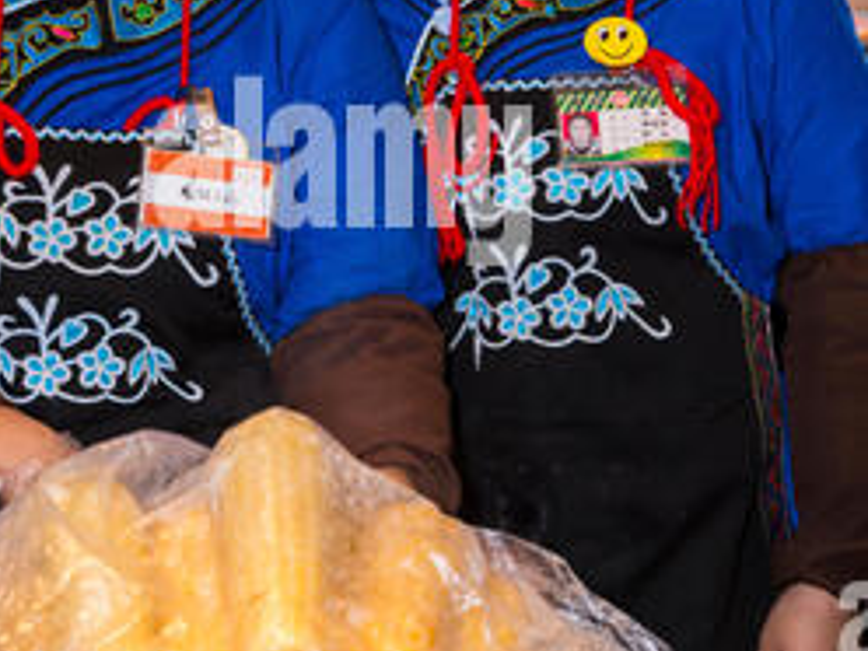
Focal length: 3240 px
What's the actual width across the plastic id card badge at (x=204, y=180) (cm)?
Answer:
9 centimetres.
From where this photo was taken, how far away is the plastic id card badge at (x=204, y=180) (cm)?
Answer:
240 centimetres.
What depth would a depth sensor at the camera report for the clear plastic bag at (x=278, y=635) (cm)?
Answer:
159 centimetres.
